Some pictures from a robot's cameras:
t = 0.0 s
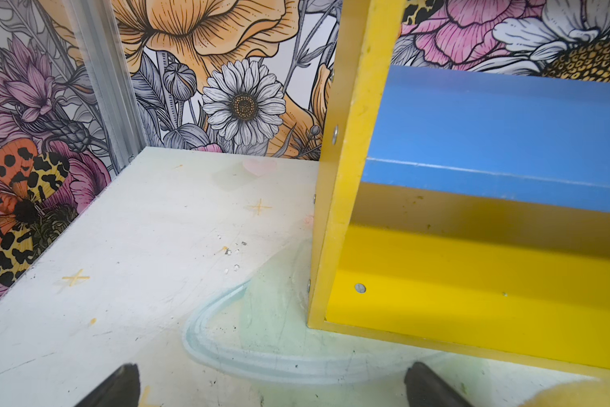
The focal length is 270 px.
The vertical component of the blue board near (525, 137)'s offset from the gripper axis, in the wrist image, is 6.0 centimetres up.
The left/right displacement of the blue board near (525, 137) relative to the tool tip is 14.1 centimetres to the right.
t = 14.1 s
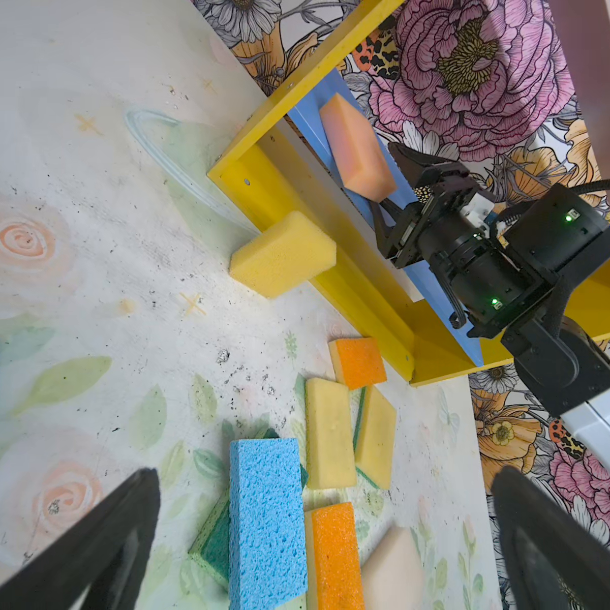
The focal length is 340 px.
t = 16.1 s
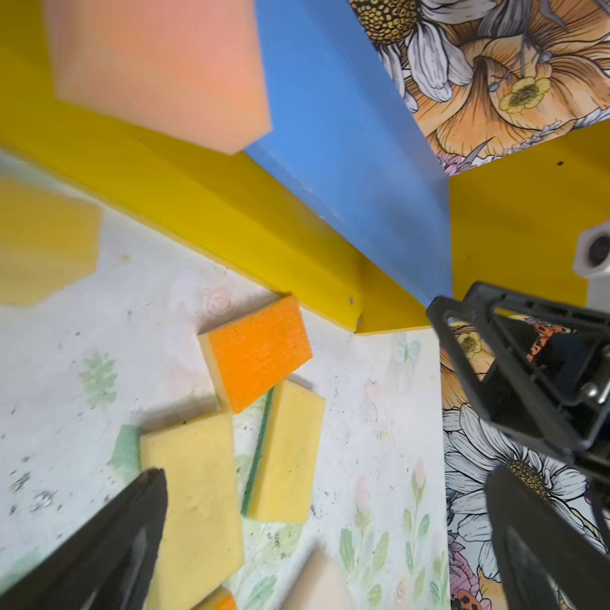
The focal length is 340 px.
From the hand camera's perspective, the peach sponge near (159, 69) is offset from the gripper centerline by 9.9 centimetres up.
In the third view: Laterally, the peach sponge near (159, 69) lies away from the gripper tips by 5.4 centimetres to the left.
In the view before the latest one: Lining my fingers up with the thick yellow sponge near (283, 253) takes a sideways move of 4.4 centimetres to the left.
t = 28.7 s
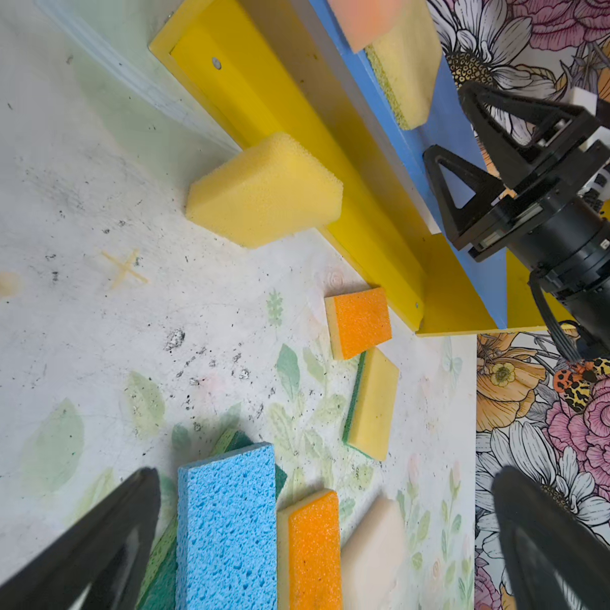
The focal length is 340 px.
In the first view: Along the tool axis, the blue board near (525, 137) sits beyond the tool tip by 9.1 centimetres.
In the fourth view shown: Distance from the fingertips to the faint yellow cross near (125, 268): 21.1 centimetres.
